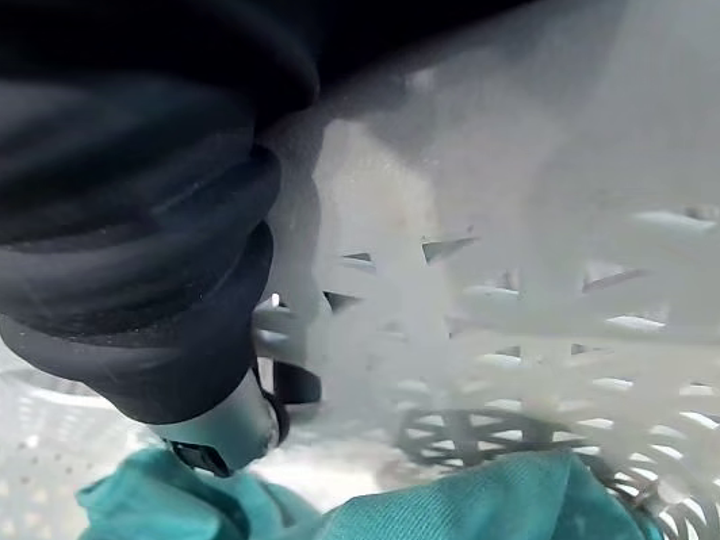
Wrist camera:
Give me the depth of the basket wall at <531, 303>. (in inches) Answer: 3.1 in.
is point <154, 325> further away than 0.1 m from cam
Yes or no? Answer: No.
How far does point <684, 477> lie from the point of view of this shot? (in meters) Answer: 0.114 m.
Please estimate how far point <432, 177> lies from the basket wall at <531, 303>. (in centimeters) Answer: 3.3 cm.
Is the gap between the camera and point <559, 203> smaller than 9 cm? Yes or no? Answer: Yes.
